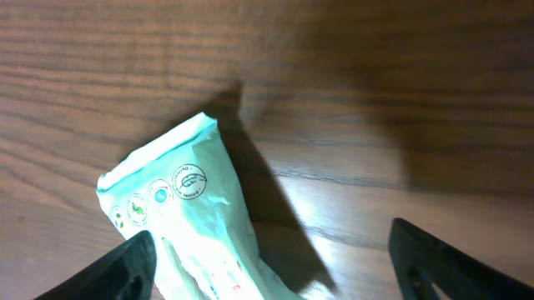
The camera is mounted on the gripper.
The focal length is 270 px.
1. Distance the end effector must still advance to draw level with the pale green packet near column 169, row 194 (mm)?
About 21mm.
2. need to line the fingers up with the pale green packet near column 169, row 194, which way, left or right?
Hmm, left.
